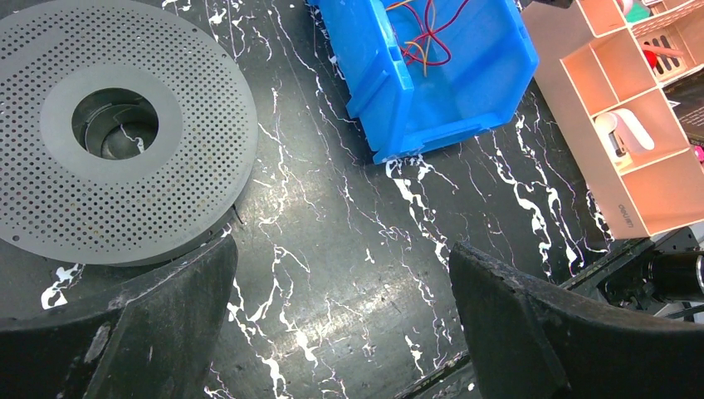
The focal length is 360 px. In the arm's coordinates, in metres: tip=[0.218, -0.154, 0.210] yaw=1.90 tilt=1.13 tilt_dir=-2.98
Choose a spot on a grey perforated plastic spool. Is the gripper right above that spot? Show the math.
Grey perforated plastic spool: at (94, 209)
Going straight down, the gripper lands at: (274, 267)
Offset right in the picture ≈ -0.131 m
Offset up in the picture ≈ 0.032 m
Picture right, in the arm's axes = (cos(yaw), sin(yaw)) = (cos(1.90), sin(1.90)) = (-0.323, 0.946)
Picture up, in the arm's axes = (-sin(yaw), cos(yaw)) = (-0.946, -0.323)
Move = offset right × picture right + offset up × picture up = -0.131 × (-0.323, 0.946) + 0.032 × (-0.946, -0.323) = (0.012, -0.134) m
Goal = tip + move = (0.218, -0.154) + (0.012, -0.134) = (0.230, -0.288) m
Distance to move = √(0.012² + (-0.134)²) = 0.135 m
Lined up (within 0.02 m)? 0.135 ≥ 0.02, so no
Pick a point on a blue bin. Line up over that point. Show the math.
Blue bin: at (421, 112)
Going straight down, the gripper lands at: (274, 267)
Offset right in the picture ≈ 0.158 m
Offset up in the picture ≈ 0.174 m
Picture right, in the arm's axes = (cos(yaw), sin(yaw)) = (cos(1.90), sin(1.90)) = (-0.323, 0.946)
Picture up, in the arm's axes = (-sin(yaw), cos(yaw)) = (-0.946, -0.323)
Move = offset right × picture right + offset up × picture up = 0.158 × (-0.323, 0.946) + 0.174 × (-0.946, -0.323) = (-0.216, 0.093) m
Goal = tip + move = (0.218, -0.154) + (-0.216, 0.093) = (0.002, -0.061) m
Distance to move = √((-0.216)² + 0.093²) = 0.235 m
Lined up before the move (within 0.02 m)? 0.235 ≥ 0.02, so no
